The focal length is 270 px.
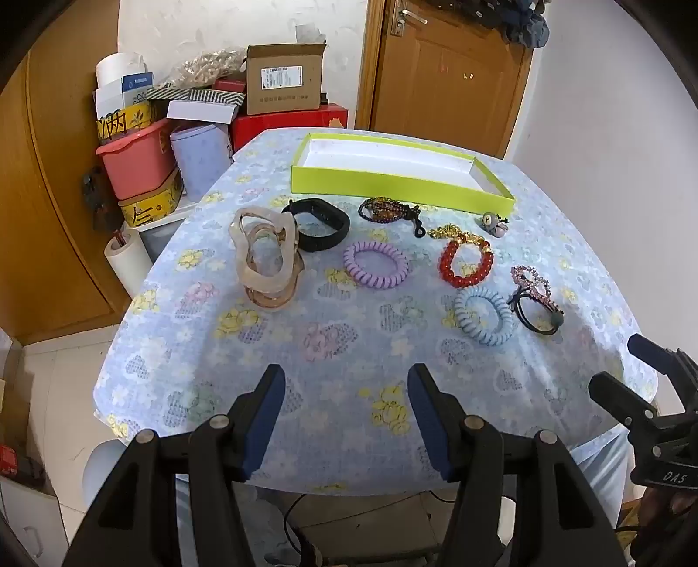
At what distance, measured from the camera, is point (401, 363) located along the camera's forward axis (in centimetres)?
15.9

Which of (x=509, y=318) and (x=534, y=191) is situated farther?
(x=534, y=191)

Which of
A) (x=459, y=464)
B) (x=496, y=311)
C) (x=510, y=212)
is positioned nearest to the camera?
(x=459, y=464)

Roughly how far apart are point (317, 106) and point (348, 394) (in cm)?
91.6

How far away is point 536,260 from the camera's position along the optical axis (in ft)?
0.814

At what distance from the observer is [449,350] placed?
0.550 feet

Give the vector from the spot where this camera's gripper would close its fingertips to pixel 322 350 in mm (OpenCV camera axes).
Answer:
(-13, -3, 31)

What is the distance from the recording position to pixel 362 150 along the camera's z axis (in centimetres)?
37.0

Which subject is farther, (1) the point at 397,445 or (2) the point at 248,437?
(1) the point at 397,445

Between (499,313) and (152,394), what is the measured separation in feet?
0.835

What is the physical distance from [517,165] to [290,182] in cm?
155.8

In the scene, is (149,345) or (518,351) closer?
(149,345)

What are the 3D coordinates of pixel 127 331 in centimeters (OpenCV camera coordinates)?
(-16.2, 2.4, 15.0)

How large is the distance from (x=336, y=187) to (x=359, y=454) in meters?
0.254

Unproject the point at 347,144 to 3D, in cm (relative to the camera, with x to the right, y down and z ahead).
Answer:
(0.4, -23.9, 36.5)

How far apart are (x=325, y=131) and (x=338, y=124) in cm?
42.5

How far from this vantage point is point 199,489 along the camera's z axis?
4.6 centimetres

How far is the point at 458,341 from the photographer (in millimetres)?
172

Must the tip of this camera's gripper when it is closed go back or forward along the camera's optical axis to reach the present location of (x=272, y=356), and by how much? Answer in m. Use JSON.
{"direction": "forward", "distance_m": 0.024}

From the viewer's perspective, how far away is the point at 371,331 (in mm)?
173

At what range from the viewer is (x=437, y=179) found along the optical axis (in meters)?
0.345

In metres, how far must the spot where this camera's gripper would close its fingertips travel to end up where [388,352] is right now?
0.043

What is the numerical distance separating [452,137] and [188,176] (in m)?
1.158

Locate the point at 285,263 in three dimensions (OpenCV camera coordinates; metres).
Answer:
(-0.037, -0.022, 0.164)

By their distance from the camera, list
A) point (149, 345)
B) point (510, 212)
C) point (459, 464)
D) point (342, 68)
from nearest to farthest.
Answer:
point (459, 464)
point (149, 345)
point (510, 212)
point (342, 68)

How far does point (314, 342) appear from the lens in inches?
6.47

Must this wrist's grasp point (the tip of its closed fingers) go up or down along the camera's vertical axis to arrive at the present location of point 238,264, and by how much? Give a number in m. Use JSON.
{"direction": "up", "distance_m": 0.056}
